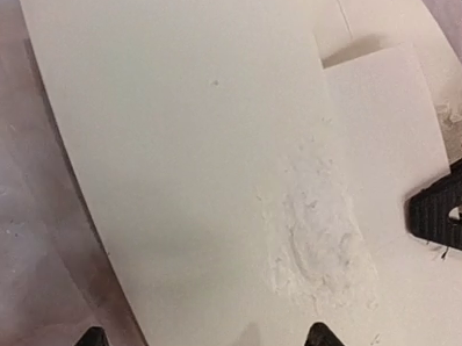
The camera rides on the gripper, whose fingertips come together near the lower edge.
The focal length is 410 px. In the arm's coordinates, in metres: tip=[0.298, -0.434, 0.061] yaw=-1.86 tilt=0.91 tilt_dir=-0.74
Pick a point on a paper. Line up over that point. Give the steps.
Paper: at (179, 48)
Where the gripper would land: (143, 327)
Offset right in the picture ≈ -0.002 m
Offset up in the picture ≈ 0.088 m
Picture right, in the arm's axes = (cos(yaw), sin(yaw)) = (cos(-1.86), sin(-1.86)) = (-0.285, -0.958)
Picture up, in the arm's axes = (-sin(yaw), cos(yaw)) = (0.958, -0.285)
Move = offset right · picture right + offset up · picture up = -0.002 · (-0.285, -0.958) + 0.088 · (0.958, -0.285) = (0.085, -0.023) m
Target = tip + move = (0.298, -0.434) + (0.085, -0.023) = (0.383, -0.457) m
Distance to move = √(0.085² + (-0.023)²) = 0.088 m
Lined up before the move (within 0.02 m)? 0.088 ≥ 0.02, so no
